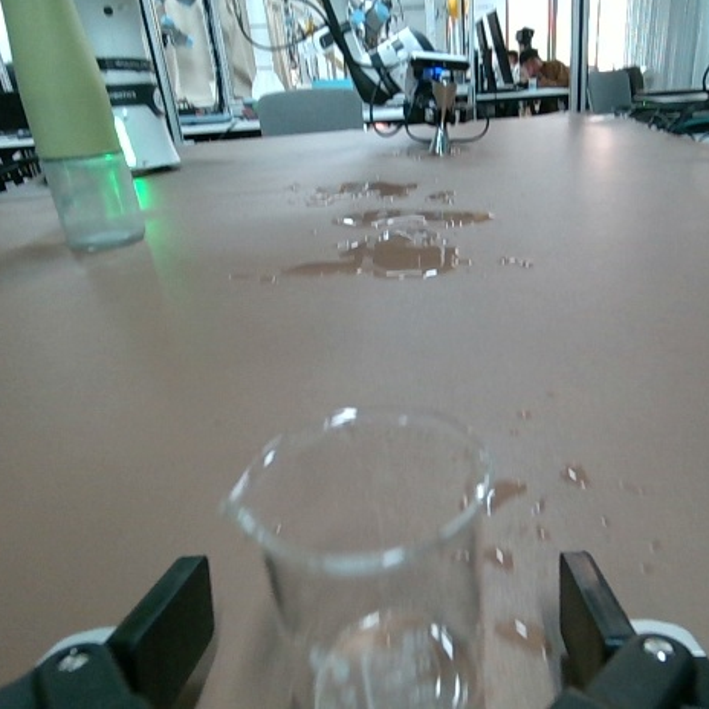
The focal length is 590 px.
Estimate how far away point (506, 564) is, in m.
0.172
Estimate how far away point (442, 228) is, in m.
0.547
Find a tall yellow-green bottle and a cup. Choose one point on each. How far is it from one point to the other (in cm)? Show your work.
Tall yellow-green bottle: at (61, 86), depth: about 50.3 cm
Cup: at (359, 503), depth: about 20.2 cm
Difference across the image: about 40.1 cm
Depth difference = 50.3 - 20.2 = 30.1 cm
Total distance = sqrt(difference across the image^2 + depth difference^2) = sqrt(40.1^2 + 30.1^2) = 50.1 cm
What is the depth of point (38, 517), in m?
0.205
